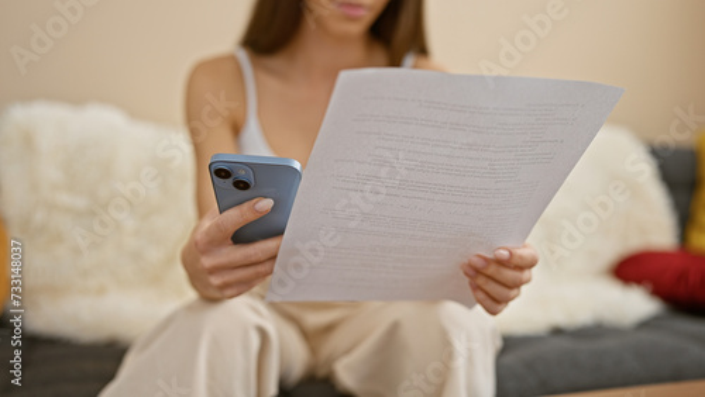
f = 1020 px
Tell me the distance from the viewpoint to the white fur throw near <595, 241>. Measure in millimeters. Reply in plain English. Measured from the camera, the white fur throw near <595, 241> is 1688 millimeters away.
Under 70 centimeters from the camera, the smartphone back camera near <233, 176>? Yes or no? no
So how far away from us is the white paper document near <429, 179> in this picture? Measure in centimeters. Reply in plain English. In this image, the depth of the white paper document near <429, 179> is roughly 87.8 centimeters.
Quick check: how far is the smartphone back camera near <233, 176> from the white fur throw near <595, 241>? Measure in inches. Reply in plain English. Between the smartphone back camera near <233, 176> and the white fur throw near <595, 241>, the distance is 38.6 inches.
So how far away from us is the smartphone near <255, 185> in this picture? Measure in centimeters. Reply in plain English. In this image, the depth of the smartphone near <255, 185> is roughly 86.6 centimeters.
